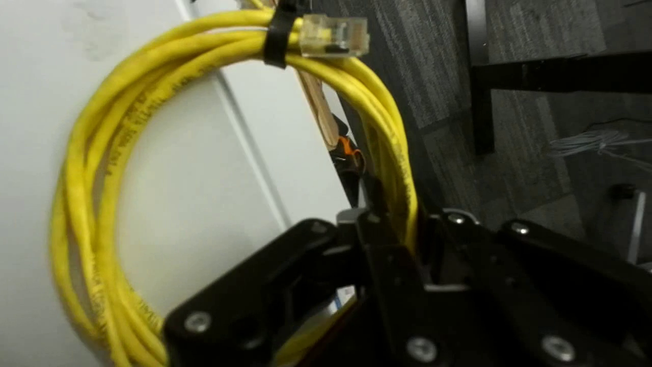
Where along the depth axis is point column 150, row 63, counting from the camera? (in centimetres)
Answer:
Estimated at 13.3 cm.
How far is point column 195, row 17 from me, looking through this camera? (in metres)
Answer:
Point column 195, row 17 sits about 0.150 m away.
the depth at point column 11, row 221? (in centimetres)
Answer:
Roughly 15.7 cm from the viewpoint.
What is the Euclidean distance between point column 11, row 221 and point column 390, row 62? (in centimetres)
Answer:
148.8 cm or so.
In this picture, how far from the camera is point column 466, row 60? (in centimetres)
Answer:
It's about 149.3 cm away.
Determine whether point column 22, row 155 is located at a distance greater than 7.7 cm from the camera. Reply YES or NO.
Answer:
YES
